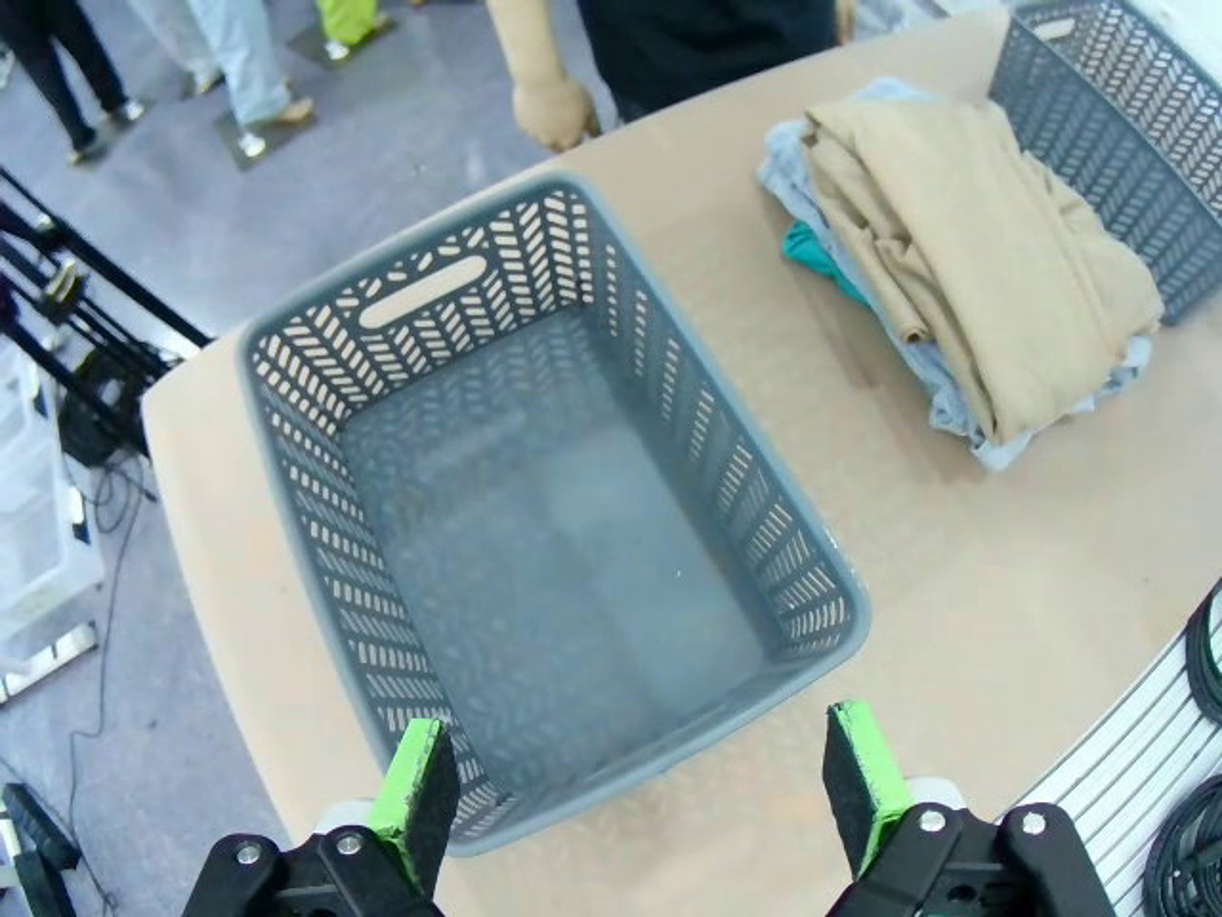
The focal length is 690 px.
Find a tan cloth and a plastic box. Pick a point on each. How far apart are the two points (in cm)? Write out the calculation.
Tan cloth: pixel (986, 262), depth: about 36.2 cm
Plastic box: pixel (562, 554), depth: about 42.6 cm
Offset across the image: about 31.1 cm
Depth offset = 42.6 - 36.2 = 6.4 cm
Straight-line distance = sqrt(offset across the image^2 + depth offset^2) = sqrt(31.1^2 + 6.4^2) = 31.8 cm
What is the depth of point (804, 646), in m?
0.360
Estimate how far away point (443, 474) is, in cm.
44.7
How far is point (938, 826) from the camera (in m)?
0.083
